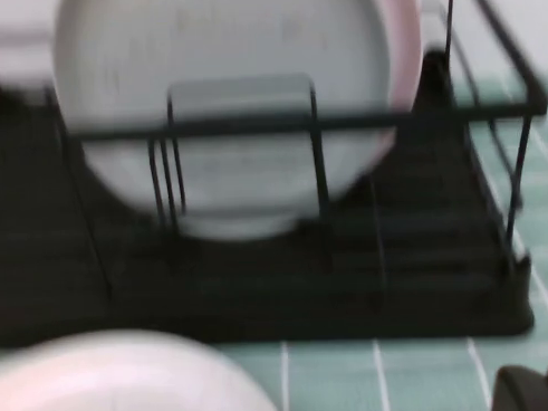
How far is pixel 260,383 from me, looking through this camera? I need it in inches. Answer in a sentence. From the lens, pixel 260,383 is about 12.8 inches away.
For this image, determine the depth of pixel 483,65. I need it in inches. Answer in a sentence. Measured from the camera, pixel 483,65 is 22.2 inches away.
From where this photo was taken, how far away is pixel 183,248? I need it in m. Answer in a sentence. Measured from the camera, pixel 183,248 is 0.399 metres away.
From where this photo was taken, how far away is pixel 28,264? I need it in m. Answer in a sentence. The z-distance from the camera to pixel 28,264 is 0.397 metres.
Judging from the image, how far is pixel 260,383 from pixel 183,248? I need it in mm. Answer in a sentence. The segment joining pixel 260,383 and pixel 183,248 has a length of 107 millimetres.
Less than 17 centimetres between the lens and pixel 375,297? no
